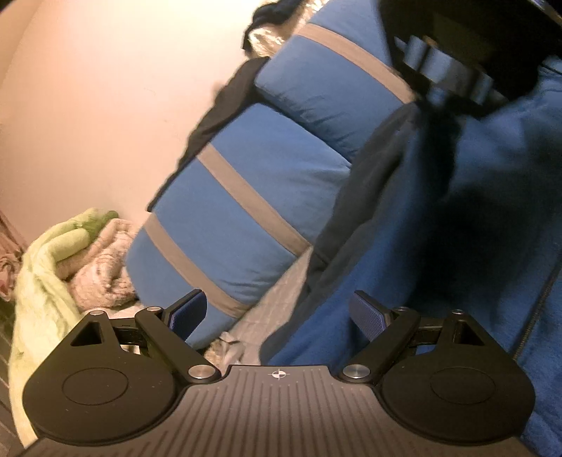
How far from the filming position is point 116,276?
2.016ft

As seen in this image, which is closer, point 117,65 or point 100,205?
point 117,65

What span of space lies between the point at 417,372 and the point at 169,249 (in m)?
0.555

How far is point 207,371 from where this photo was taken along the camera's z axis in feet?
0.197

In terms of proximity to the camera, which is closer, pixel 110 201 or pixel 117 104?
pixel 117 104

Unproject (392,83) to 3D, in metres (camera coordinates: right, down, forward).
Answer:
(0.225, -0.296, 0.416)

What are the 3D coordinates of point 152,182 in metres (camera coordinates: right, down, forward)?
(-0.464, -0.191, 0.872)

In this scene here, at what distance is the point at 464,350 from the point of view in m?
0.059

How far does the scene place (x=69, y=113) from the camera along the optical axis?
753 mm

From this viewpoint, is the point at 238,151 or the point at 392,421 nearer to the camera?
the point at 392,421

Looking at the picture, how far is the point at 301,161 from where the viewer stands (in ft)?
1.592

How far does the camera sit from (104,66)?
2.292ft

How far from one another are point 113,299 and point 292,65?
2.275 feet

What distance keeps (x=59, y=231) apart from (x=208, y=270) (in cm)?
51.0

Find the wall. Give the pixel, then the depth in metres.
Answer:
[105, 105], 0.761 metres

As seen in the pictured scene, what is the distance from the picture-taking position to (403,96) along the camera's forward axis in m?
0.419

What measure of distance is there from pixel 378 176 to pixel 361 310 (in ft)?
0.811

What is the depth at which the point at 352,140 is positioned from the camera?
0.471 meters
